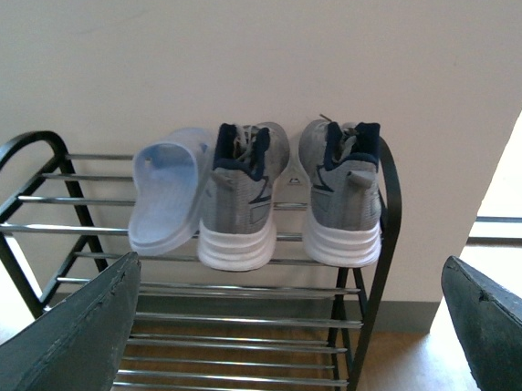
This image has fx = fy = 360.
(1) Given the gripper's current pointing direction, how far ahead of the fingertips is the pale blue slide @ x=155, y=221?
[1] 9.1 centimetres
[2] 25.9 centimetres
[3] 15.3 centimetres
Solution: 2
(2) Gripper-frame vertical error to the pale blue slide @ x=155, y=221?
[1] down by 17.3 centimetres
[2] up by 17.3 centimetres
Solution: 1
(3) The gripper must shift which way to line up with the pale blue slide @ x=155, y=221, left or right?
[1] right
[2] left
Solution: 2
